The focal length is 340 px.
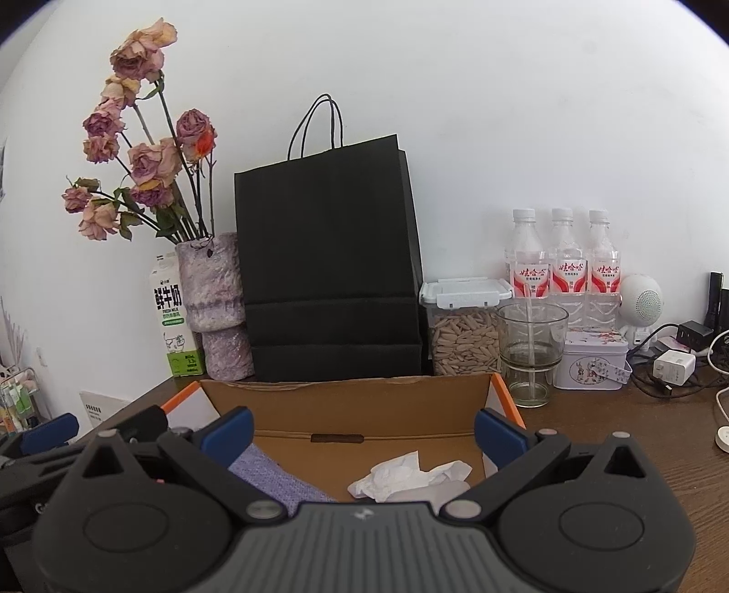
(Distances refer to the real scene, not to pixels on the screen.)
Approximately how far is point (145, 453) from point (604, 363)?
17.84 inches

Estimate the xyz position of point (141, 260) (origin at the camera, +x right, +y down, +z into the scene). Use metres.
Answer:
(-0.528, -0.162, 0.659)

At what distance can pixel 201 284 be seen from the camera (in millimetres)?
481

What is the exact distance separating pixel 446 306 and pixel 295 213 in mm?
233

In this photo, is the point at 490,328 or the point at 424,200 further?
the point at 424,200

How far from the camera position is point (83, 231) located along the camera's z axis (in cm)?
38.3

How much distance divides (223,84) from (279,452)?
65.3 cm

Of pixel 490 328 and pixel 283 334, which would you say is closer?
pixel 490 328

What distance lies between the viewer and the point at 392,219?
15.39 inches

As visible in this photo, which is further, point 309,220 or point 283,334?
point 283,334

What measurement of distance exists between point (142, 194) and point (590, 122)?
0.69 m

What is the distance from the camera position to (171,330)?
559 mm

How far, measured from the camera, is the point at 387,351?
1.461ft

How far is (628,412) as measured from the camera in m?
0.30

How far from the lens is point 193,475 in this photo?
64mm

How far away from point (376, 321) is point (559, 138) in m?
0.40

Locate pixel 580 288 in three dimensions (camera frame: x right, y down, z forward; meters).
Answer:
(0.309, -0.060, 0.416)

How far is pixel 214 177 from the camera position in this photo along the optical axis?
548mm

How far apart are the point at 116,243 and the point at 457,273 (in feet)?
2.63

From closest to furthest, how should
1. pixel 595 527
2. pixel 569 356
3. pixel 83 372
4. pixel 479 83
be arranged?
pixel 595 527 < pixel 569 356 < pixel 479 83 < pixel 83 372

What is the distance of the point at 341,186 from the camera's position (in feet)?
1.33

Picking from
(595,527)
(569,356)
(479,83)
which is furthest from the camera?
(479,83)

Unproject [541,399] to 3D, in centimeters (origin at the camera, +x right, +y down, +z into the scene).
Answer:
(20.7, 8.3, 35.8)
